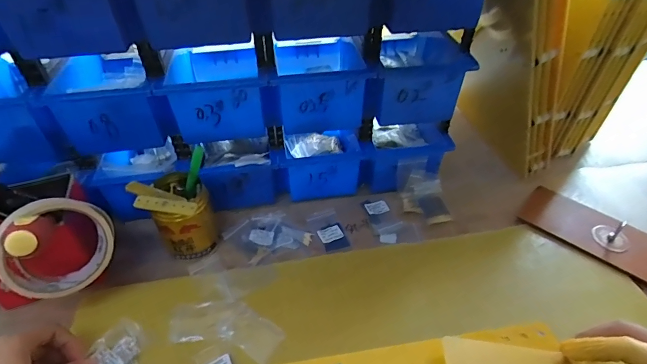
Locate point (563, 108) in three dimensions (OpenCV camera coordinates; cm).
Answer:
(34.1, -10.5, 52.6)

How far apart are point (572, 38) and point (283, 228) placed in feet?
1.519

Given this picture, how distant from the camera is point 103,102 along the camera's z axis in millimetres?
374

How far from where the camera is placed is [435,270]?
432 mm

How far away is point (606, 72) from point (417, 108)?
0.924 ft

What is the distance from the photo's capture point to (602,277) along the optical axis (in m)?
0.421

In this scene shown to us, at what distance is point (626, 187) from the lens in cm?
52.3

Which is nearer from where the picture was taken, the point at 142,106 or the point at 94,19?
the point at 94,19

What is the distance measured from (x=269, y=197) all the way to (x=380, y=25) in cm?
25.7

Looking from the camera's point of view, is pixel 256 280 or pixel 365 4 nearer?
pixel 365 4

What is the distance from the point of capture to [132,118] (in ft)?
1.285

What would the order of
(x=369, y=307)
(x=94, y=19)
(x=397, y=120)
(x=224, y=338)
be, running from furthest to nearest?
1. (x=397, y=120)
2. (x=369, y=307)
3. (x=224, y=338)
4. (x=94, y=19)

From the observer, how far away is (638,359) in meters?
0.269

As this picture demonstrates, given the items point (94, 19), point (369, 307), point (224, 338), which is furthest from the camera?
point (369, 307)

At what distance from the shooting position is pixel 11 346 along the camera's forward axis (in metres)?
0.281

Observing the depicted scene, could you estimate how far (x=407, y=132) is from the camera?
558 millimetres

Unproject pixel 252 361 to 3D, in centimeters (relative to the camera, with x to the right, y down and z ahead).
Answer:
(-6.8, 17.3, 35.5)

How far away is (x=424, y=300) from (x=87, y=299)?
37.1 cm

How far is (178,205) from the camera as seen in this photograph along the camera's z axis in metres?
0.374

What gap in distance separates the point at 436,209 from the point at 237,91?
0.974ft

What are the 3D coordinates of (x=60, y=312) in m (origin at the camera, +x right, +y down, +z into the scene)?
(-0.285, 0.142, 0.402)

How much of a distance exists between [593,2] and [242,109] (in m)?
0.433

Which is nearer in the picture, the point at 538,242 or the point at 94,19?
the point at 94,19
